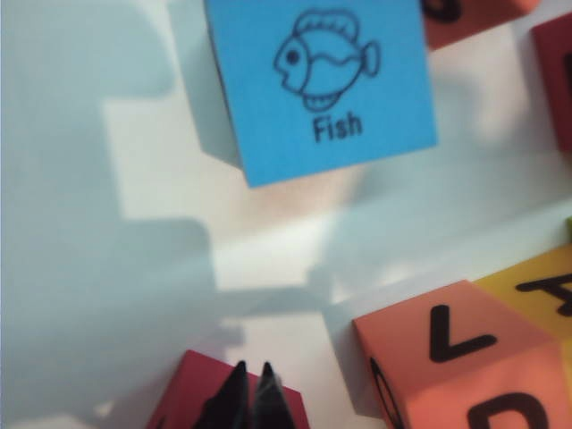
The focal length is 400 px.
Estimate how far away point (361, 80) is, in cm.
9.8
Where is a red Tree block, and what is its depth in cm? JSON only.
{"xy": [201, 374], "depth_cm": 14.6}
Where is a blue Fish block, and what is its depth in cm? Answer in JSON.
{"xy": [326, 84], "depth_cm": 9.7}
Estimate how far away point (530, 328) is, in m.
0.129
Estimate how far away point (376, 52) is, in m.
0.097
